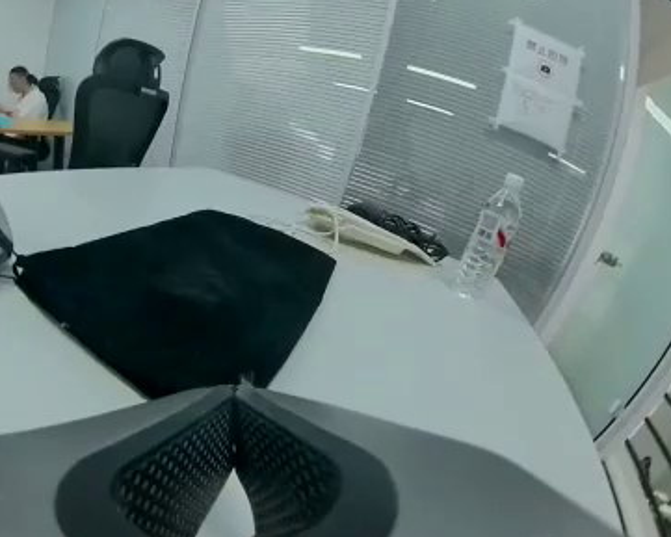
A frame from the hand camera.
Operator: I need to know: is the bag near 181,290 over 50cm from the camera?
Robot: No
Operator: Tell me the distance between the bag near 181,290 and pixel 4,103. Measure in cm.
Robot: 343.0cm
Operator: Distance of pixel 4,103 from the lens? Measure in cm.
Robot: 118.0cm
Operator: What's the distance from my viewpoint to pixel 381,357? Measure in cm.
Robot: 27.7cm
